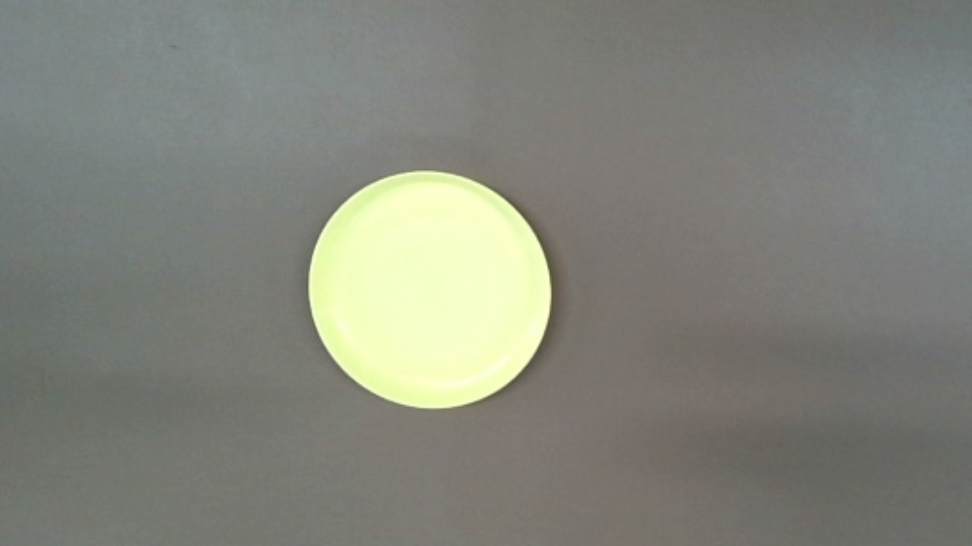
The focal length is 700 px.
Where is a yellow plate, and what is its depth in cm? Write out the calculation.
Pixel: (428, 269)
Opposite edges: (309, 289), (550, 289)
Apparent size = 550 − 309 = 241 px
Real size ≈ 18.5 cm
Depth = focal length × real size / apparent size = 700 × 18.5 / 241 = 53.7 cm
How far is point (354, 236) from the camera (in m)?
0.540
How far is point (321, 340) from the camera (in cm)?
56.2
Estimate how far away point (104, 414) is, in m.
0.565
